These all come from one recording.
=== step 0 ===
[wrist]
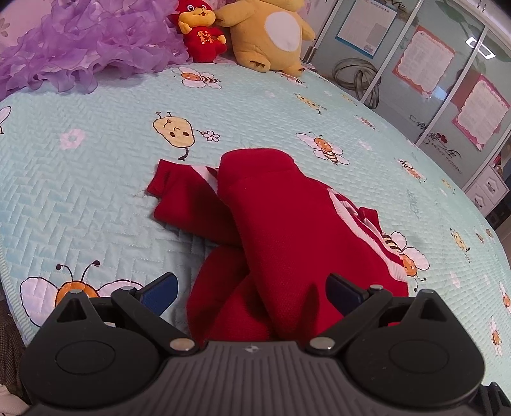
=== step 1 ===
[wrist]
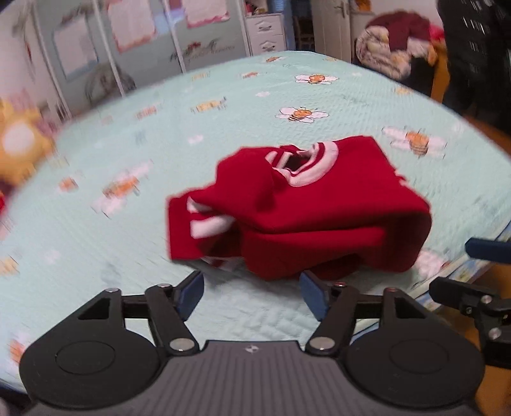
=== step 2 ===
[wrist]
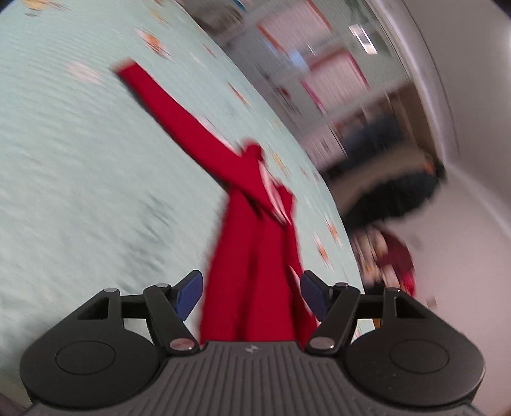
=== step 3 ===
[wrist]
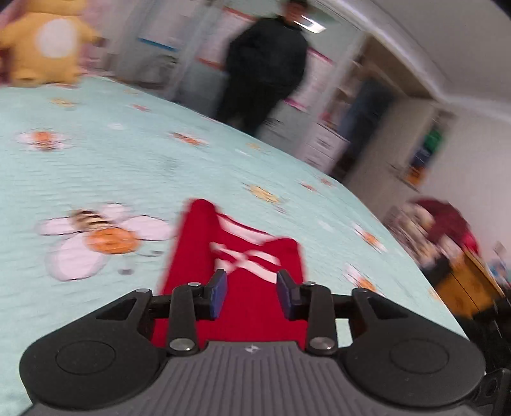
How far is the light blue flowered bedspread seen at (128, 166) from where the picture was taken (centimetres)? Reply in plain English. Depth: 42.4 centimetres.
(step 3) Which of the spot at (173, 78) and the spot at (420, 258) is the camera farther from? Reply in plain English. the spot at (173, 78)
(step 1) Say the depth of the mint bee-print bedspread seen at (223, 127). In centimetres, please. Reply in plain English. 61.3 centimetres or so.
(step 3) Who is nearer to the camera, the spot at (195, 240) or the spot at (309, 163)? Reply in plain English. The spot at (195, 240) is in front.
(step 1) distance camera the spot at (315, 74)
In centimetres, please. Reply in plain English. 87.0 centimetres, roughly.
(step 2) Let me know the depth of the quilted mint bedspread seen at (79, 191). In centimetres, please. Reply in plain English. 14.0 centimetres or so.
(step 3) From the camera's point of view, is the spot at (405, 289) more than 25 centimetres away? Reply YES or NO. YES
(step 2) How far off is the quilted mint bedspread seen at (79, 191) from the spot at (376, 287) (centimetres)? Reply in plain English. 187.6 centimetres
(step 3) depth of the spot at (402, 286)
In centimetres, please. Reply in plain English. Around 60.2 centimetres.
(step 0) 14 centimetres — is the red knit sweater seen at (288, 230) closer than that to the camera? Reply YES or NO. NO
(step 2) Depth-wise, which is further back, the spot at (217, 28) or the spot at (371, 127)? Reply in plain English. The spot at (371, 127) is deeper.
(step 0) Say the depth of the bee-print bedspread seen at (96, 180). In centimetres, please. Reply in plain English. Close to 25.7 centimetres.
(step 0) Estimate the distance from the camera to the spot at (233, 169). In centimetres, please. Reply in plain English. That's 23.4 centimetres.
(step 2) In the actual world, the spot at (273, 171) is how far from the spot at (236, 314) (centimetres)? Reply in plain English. 47.6 centimetres or so.
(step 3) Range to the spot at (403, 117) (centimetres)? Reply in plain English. Its depth is about 248.2 centimetres.
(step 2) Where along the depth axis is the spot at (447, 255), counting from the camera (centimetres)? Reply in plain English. That's 185.7 centimetres.
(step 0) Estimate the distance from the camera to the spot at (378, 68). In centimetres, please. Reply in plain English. The spot at (378, 68) sits about 167.5 centimetres away.
